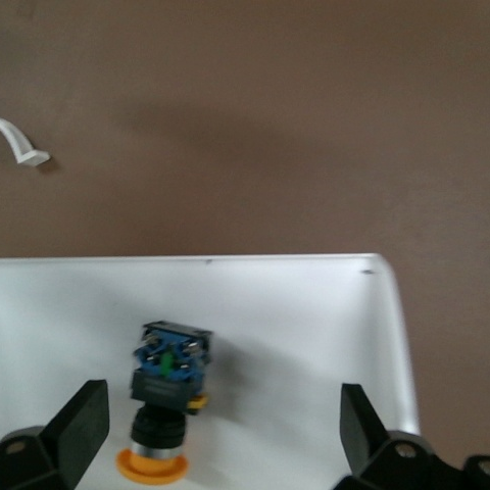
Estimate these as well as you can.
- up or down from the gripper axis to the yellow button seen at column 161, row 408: down
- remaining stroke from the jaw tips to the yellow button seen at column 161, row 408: 0.048 metres
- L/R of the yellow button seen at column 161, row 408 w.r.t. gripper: left
